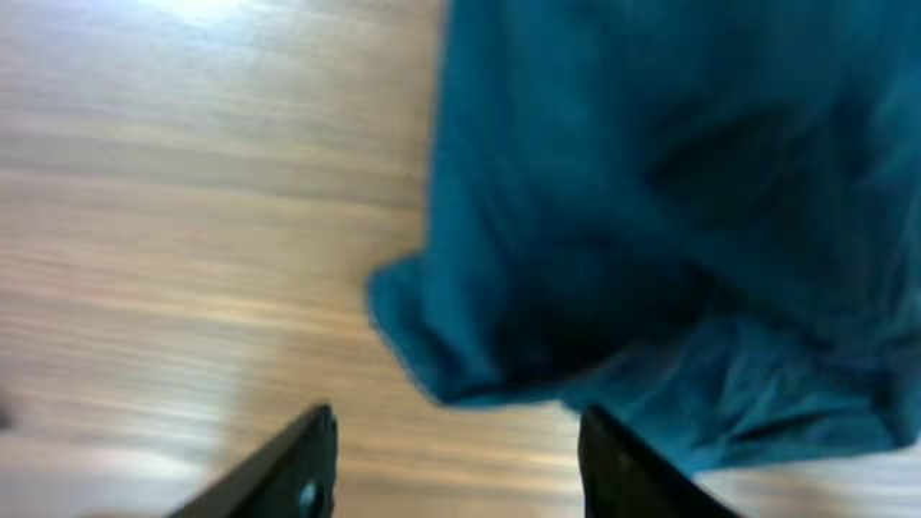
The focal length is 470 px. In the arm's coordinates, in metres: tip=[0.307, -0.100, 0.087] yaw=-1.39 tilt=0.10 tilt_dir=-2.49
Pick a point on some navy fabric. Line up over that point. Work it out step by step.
Navy fabric: at (664, 275)
Spot straight below the gripper: (449, 230)
Offset right in the picture ~ 0.082 m
Offset up in the picture ~ -0.019 m
Picture right, in the arm's axes = (cos(yaw), sin(yaw)) = (cos(-1.39), sin(-1.39)) = (0.180, -0.984)
Picture up, in the arm's axes = (-sin(yaw), cos(yaw)) = (0.984, 0.180)
Move = offset right * picture right + offset up * picture up = 0.082 * (0.180, -0.984) + (-0.019) * (0.984, 0.180) = (-0.004, -0.084) m
Target = tip + move = (0.307, -0.100) + (-0.004, -0.084) = (0.303, -0.184) m
Length of the move = sqrt((-0.004)**2 + (-0.084)**2) = 0.084 m
Already lined up (within 0.02 m)? 0.084 >= 0.02, so no
